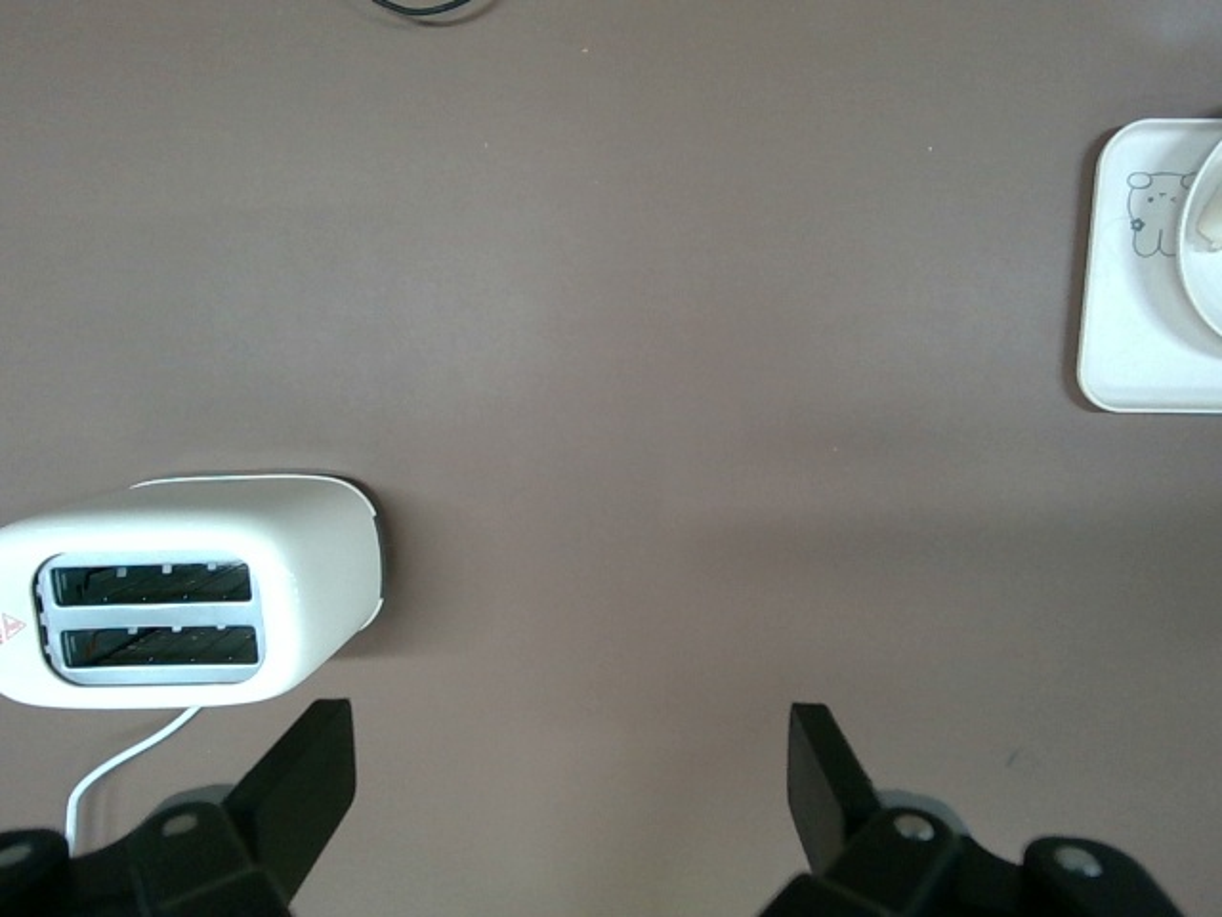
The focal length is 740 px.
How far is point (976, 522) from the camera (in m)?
0.608
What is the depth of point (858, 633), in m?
0.621
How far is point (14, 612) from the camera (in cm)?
45.8
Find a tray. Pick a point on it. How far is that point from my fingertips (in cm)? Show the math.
Where the fingertips would meet: pixel (570, 746), depth: about 16.4 cm
Tray: pixel (1148, 352), depth: about 58.4 cm
Forward = object depth - fingertip depth = 58.4 - 16.4 = 42.0 cm
Right of the fingertips: about 43.4 cm
Down from the fingertips: about -15.3 cm
Straight-line distance = sqrt(forward^2 + right^2 + down^2) = sqrt(42.0^2 + 43.4^2 + (-15.3)^2) = 62.3 cm
